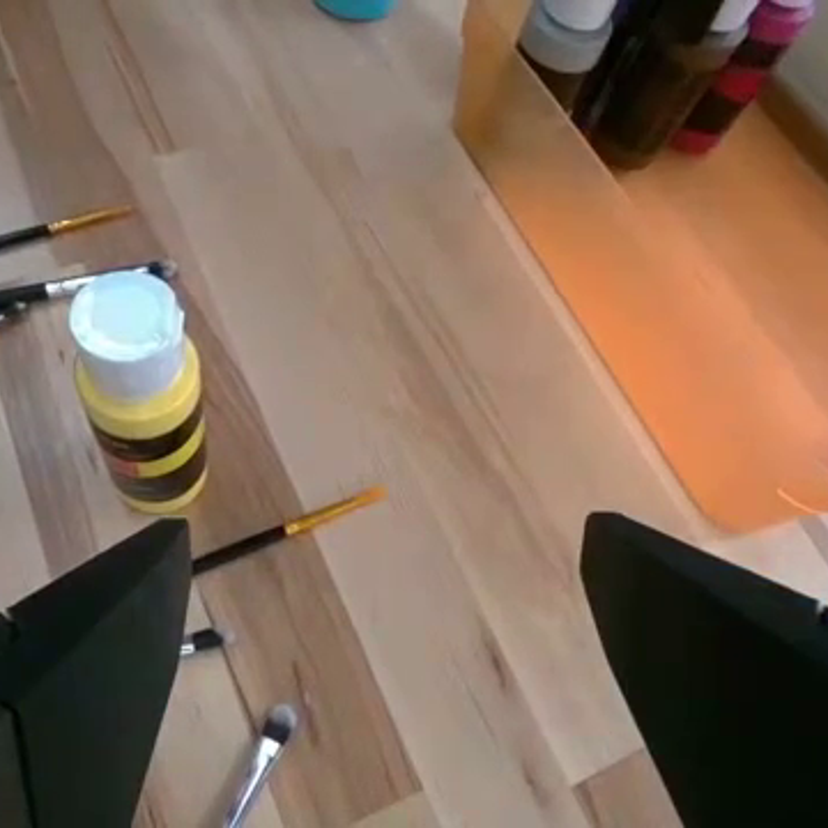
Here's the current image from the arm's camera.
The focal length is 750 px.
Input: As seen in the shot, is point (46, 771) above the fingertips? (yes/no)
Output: no
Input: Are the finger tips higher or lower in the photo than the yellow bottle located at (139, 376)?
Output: lower
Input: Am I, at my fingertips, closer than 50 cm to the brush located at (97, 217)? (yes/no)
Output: yes
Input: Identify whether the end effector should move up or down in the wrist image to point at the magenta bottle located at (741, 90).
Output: up
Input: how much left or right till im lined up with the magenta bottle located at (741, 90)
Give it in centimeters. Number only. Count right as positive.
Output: 17.9
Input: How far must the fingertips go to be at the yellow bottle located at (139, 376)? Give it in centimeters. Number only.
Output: 9.8
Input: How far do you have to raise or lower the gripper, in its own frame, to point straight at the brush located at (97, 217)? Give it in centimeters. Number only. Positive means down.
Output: -2.3
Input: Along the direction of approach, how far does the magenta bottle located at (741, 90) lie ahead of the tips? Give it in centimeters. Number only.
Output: 27.6
